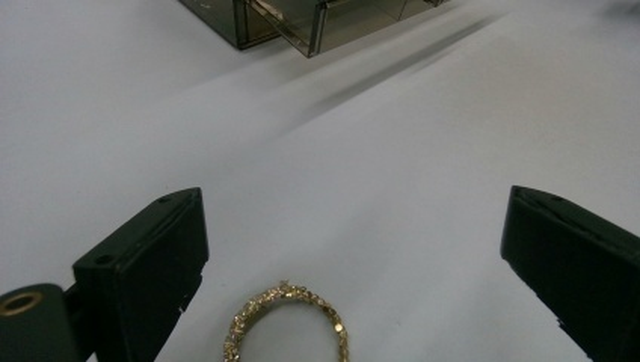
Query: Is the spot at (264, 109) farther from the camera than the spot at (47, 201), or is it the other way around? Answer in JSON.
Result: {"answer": "spot at (264, 109)"}
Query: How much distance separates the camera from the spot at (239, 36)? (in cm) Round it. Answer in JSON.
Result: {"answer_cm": 22}
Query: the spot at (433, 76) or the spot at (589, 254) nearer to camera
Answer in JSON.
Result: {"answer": "spot at (589, 254)"}
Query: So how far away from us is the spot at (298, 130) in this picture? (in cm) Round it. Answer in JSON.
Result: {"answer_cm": 19}
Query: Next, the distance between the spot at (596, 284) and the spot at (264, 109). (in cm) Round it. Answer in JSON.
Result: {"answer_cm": 17}
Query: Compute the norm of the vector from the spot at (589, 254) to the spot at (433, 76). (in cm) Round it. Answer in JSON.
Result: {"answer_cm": 20}
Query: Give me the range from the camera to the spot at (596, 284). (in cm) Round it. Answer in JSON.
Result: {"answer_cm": 6}
